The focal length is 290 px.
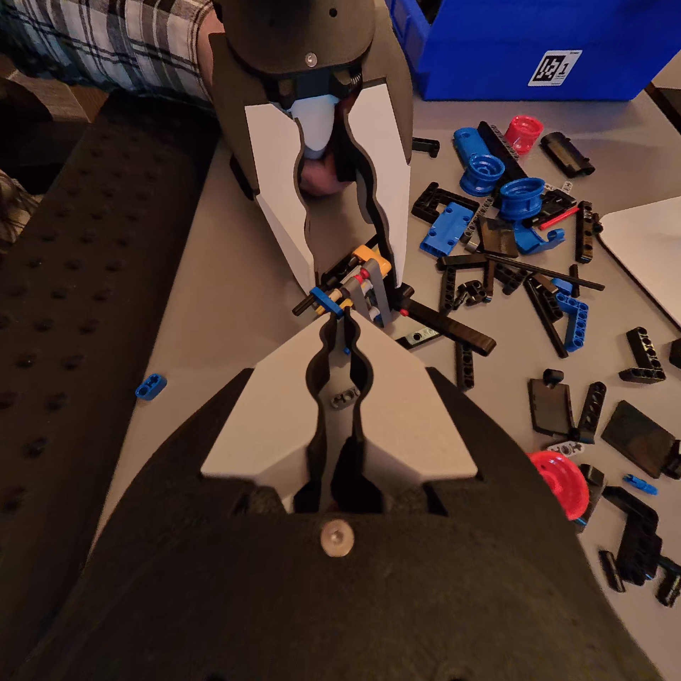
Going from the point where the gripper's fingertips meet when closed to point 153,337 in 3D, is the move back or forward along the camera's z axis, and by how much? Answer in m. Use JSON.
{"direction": "forward", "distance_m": 0.030}

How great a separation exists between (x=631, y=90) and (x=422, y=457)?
0.53 m

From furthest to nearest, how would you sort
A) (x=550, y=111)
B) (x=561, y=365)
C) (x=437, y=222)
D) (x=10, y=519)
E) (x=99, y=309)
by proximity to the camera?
1. (x=550, y=111)
2. (x=437, y=222)
3. (x=561, y=365)
4. (x=99, y=309)
5. (x=10, y=519)

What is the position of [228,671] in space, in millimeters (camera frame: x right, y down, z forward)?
(-14, 43, 37)

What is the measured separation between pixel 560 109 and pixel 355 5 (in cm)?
33.3

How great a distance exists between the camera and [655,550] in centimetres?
14.3

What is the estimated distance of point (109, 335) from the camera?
0.16 meters

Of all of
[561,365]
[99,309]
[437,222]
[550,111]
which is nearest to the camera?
[99,309]

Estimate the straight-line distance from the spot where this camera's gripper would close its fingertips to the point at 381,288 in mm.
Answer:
29

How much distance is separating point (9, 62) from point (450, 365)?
2.59 metres

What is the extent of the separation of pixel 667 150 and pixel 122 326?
1.764ft

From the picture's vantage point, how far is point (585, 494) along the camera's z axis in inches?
5.53

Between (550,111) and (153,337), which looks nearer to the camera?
(153,337)

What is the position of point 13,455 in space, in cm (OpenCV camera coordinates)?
(-15.3, 5.4, 13.3)

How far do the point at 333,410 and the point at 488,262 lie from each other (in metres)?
0.16

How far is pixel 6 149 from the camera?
371 millimetres

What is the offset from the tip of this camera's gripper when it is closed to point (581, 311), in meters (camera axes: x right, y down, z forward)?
(0.171, -0.006, 0.051)

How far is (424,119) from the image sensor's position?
308 millimetres

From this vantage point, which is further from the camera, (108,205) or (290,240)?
(108,205)

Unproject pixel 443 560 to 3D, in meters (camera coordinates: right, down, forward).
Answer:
(0.017, 0.036, 0.047)

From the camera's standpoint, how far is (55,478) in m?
0.13

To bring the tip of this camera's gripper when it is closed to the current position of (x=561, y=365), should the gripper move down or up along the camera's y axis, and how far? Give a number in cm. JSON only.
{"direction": "down", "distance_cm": 3.2}

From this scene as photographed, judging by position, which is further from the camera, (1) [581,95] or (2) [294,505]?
(1) [581,95]

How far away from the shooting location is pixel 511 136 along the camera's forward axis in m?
0.28

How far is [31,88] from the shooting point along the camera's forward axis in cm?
129.6

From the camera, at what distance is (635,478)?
0.16 meters

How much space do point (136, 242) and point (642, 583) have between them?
340mm
